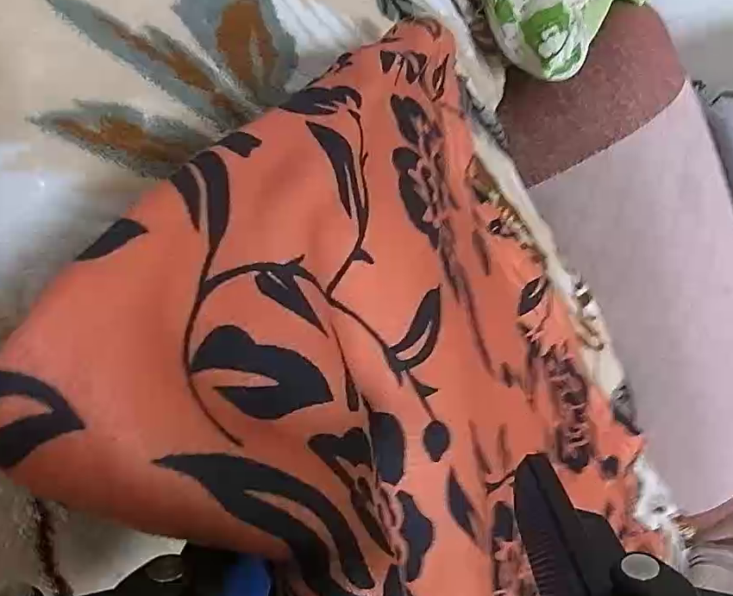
Q: Length of the straight line joining the spot at pixel (329, 29) and the pink bolster at (654, 290)?
A: About 44 centimeters apart.
Q: Distance, the orange cloth at (266, 359) to the spot at pixel (88, 351)?
A: Roughly 4 centimeters in a straight line.
Q: From this vantage point, how far off is the orange cloth at (266, 359)?
A: Close to 10 centimeters.
Q: The pink bolster at (654, 290) is how far from the camera?
A: About 50 centimeters from the camera.
Q: Given the spot at pixel (667, 536) and the spot at pixel (20, 40), return the one farther from the camera.
A: The spot at pixel (667, 536) is the more distant one.
